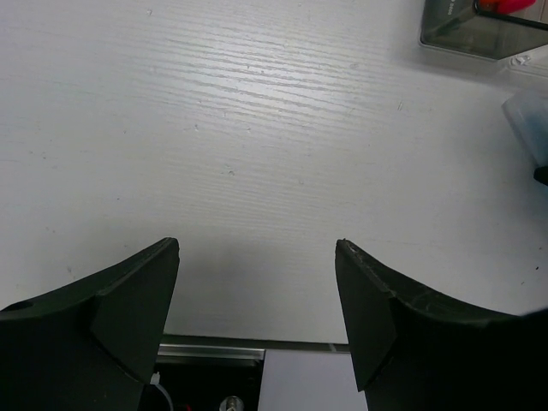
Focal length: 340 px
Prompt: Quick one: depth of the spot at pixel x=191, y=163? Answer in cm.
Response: 25

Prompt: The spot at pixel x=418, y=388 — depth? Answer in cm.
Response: 7

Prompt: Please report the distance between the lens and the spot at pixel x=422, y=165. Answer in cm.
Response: 27

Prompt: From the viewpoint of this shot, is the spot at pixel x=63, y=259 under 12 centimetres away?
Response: no

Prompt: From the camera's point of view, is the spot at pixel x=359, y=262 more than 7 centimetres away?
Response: yes

